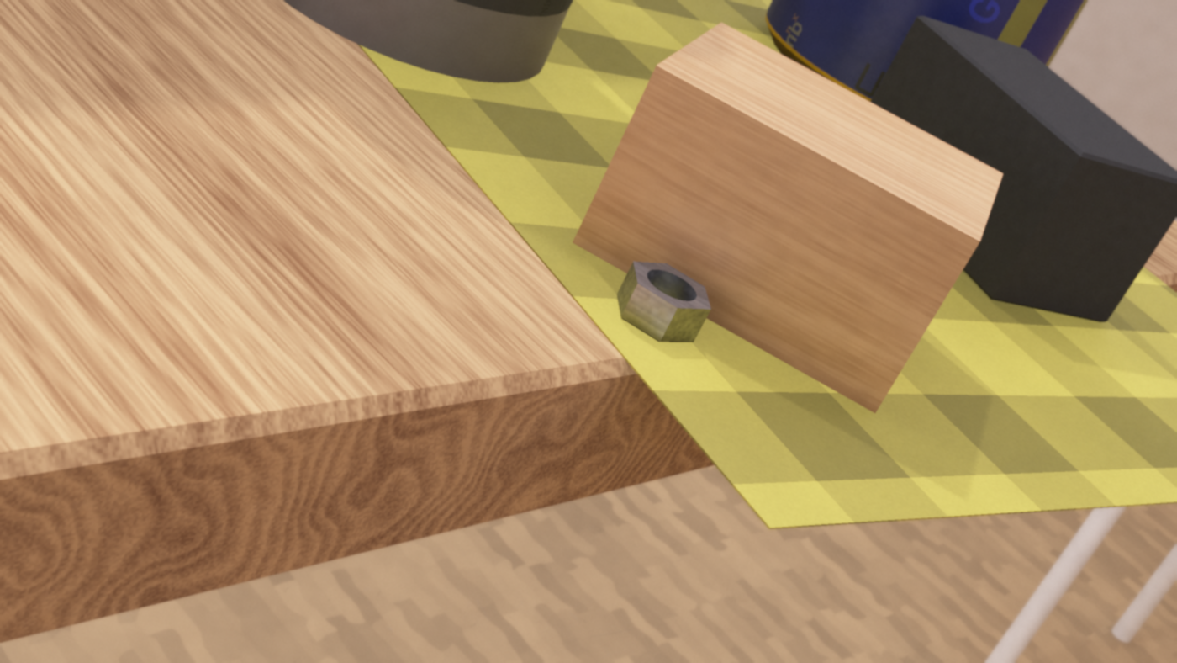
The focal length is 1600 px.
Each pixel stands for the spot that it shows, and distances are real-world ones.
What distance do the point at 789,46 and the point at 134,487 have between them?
274mm

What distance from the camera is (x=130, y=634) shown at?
4.771 ft

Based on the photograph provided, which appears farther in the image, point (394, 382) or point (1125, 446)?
point (1125, 446)

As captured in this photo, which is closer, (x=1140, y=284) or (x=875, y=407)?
(x=875, y=407)

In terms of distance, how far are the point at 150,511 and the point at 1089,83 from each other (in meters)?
4.151

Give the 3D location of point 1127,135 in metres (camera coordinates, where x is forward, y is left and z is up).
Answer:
(0.346, -0.117, 0.042)

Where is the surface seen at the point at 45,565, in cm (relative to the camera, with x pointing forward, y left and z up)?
(17.9, 6.1, -2.6)

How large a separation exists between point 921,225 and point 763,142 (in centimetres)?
2.8

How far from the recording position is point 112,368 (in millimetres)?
187

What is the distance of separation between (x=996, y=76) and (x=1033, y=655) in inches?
73.99

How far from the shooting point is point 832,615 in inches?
77.54

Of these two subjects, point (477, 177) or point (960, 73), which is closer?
point (477, 177)

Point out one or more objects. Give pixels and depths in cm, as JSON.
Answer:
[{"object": "block", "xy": [792, 209], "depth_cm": 25.5}]

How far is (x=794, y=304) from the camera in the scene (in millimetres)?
260

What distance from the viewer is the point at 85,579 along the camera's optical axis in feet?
0.608

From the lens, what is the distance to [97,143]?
0.230 meters

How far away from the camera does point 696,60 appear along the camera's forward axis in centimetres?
26.6

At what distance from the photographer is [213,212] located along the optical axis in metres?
0.228
